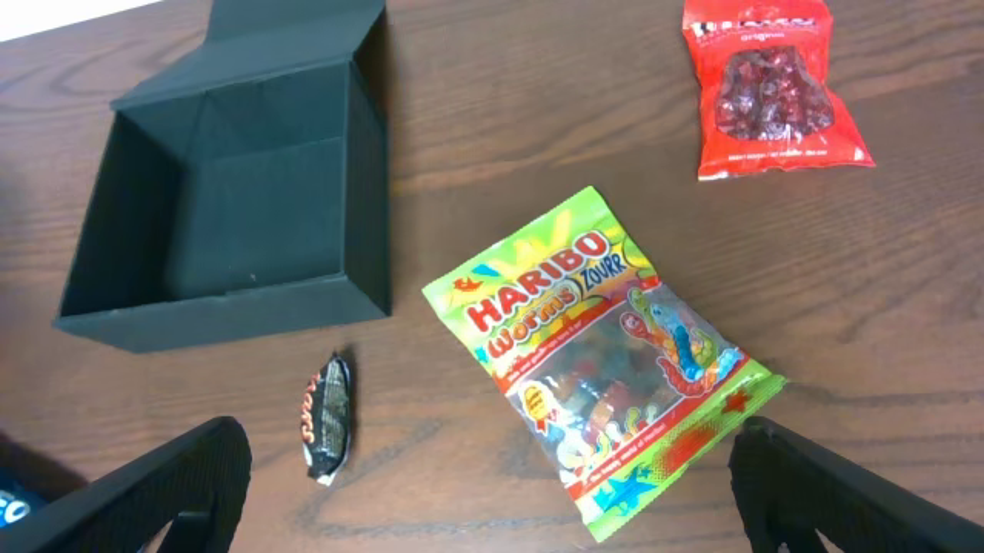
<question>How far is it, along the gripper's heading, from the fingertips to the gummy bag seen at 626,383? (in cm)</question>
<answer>16.9 centimetres or so.</answer>
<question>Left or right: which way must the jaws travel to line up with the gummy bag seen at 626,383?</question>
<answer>Right, that's it.</answer>
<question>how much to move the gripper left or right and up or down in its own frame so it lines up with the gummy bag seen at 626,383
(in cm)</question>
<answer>Move the gripper 8.1 centimetres to the right and 10.9 centimetres down.</answer>
